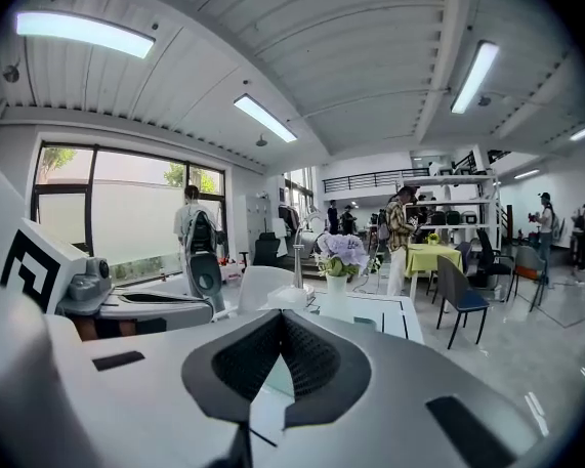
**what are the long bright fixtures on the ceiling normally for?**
They light up the room.

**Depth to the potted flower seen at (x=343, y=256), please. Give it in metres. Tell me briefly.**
Estimated at 0.34m.

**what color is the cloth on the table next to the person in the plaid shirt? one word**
Yellow

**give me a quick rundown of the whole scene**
It's a bright indoor workspace with a white ceiling, big windows on the left and a shiny floor. Several people are standing around, with tables, chairs and open shelving in the middle and right of the room. Pale gripper parts fill the bottom of the view, with a bunch of light purple flowers on a white table just beyond.

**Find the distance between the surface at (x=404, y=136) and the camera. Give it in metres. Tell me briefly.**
The depth is 2.48m.

